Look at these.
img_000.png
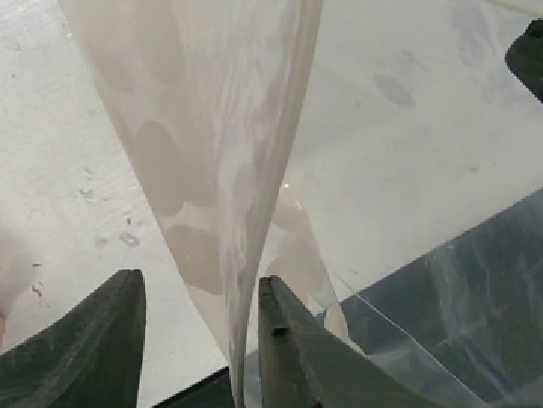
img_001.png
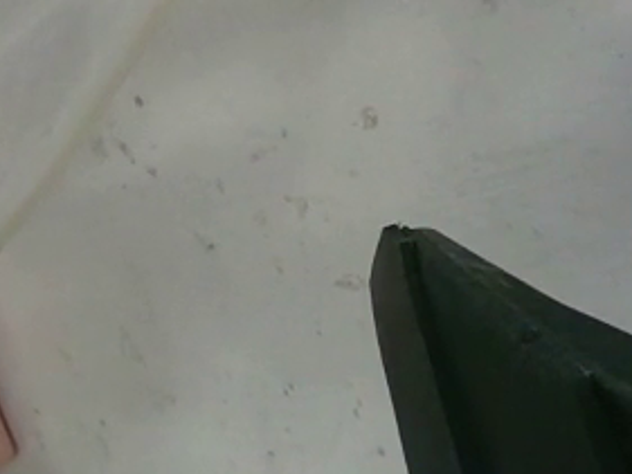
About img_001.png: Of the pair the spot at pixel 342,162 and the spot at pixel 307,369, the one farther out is the spot at pixel 307,369.
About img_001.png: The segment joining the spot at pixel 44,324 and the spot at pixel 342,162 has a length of 20.0 cm.
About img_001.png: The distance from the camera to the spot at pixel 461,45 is 20.5 cm.
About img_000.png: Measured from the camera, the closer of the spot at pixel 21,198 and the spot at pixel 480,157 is the spot at pixel 21,198.
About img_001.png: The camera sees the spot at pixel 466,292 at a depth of 11.7 cm.
